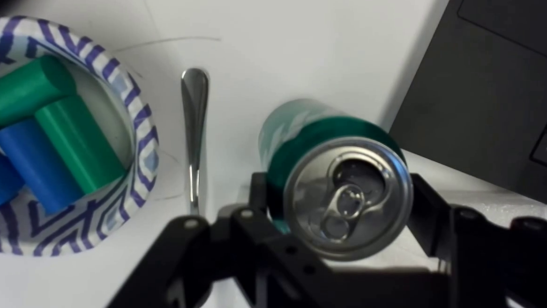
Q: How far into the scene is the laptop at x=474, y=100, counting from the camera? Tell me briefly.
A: Around 25.7 cm.
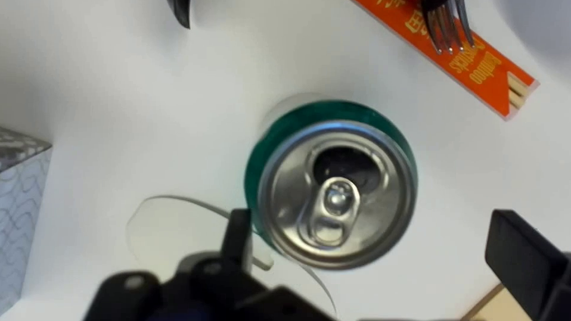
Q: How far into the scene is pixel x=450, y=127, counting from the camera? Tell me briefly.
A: Around 27.5 cm.
